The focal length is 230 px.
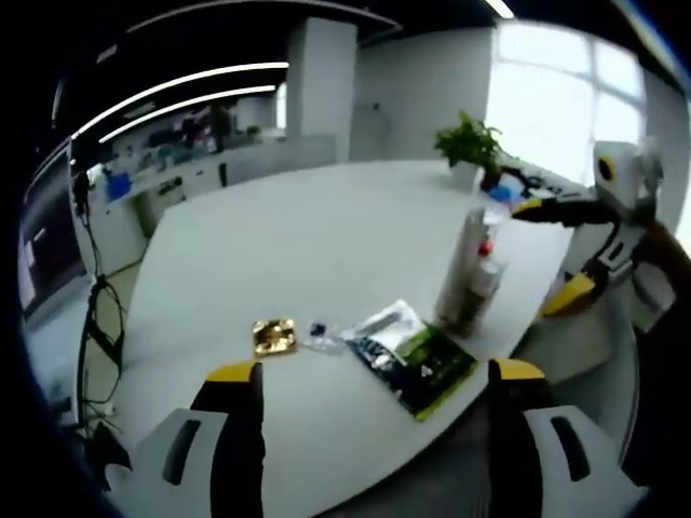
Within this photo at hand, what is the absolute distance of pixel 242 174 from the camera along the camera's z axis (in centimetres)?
103.4

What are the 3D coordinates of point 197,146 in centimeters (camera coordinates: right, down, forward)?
(-257.4, -180.7, 238.7)

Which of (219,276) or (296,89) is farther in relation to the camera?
(296,89)

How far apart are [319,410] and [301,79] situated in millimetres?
2842

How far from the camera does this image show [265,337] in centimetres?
29.0

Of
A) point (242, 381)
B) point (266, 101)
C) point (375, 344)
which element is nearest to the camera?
point (242, 381)

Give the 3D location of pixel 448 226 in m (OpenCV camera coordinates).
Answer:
(0.227, -0.111, 0.608)

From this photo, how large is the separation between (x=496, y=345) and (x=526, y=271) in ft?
0.88

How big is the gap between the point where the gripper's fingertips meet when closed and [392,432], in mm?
150

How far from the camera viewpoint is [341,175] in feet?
3.32

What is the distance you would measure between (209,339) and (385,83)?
329.7cm

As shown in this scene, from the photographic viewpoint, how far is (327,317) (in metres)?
0.33

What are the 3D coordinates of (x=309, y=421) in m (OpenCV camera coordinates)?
(-0.063, 0.170, 0.203)

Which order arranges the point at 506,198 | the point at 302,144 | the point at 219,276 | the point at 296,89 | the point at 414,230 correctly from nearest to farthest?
1. the point at 219,276
2. the point at 414,230
3. the point at 506,198
4. the point at 302,144
5. the point at 296,89

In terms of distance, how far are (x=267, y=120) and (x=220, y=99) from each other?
119.5 cm

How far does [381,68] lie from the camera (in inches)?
88.18

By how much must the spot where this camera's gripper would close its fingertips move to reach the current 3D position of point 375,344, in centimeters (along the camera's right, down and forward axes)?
(1.3, 5.4, 16.7)

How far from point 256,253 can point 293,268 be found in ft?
0.37

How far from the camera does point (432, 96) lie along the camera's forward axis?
2040 mm

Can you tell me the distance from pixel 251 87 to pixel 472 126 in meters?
4.65

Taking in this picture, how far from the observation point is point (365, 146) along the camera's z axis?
306.0cm

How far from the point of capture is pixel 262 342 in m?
0.28

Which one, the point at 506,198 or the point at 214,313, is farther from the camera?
the point at 506,198

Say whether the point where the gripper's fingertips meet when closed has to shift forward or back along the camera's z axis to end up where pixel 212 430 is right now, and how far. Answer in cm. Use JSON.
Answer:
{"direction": "back", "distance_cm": 7.6}

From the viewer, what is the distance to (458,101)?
73.85 inches

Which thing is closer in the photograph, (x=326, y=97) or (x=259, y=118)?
(x=326, y=97)

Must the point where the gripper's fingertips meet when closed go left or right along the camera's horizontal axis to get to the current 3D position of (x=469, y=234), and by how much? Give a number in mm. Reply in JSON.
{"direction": "right", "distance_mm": 106}
